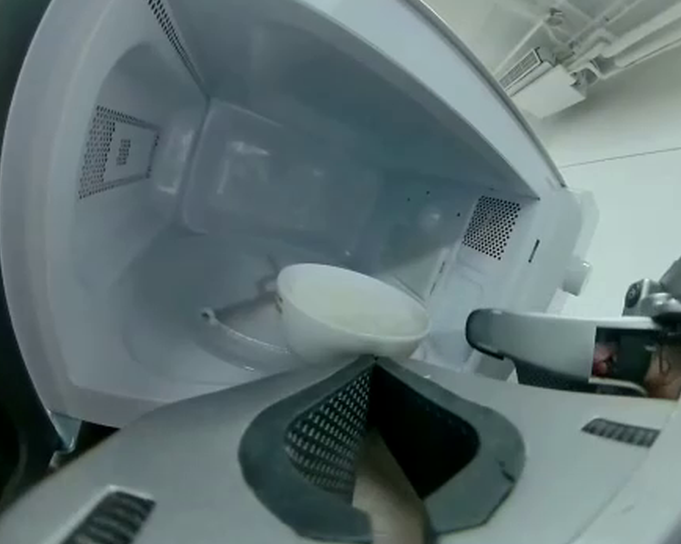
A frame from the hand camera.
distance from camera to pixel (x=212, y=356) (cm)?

14.7 centimeters.

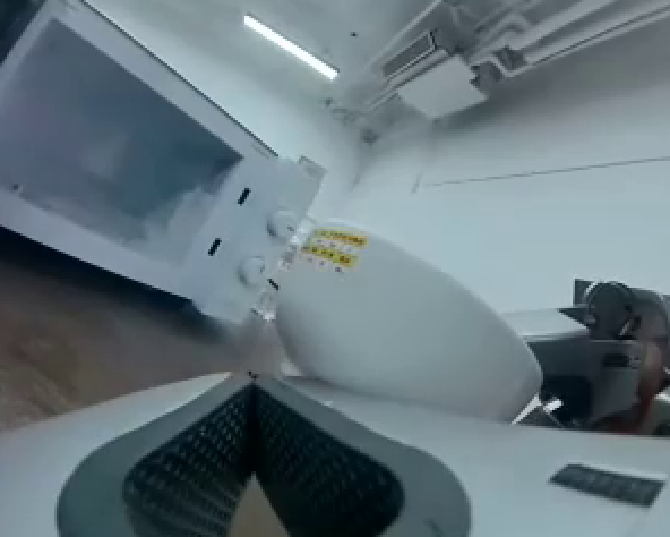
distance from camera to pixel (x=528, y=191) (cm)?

224.2 centimeters.

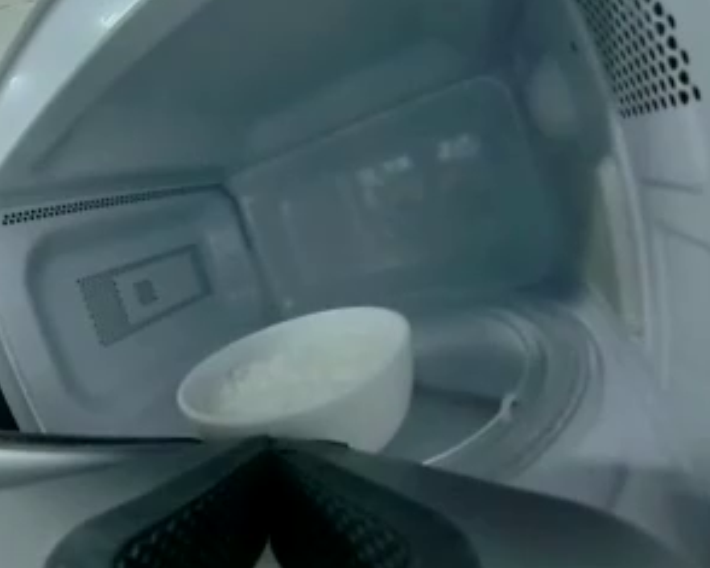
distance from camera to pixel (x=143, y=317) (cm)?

26.1 centimeters.

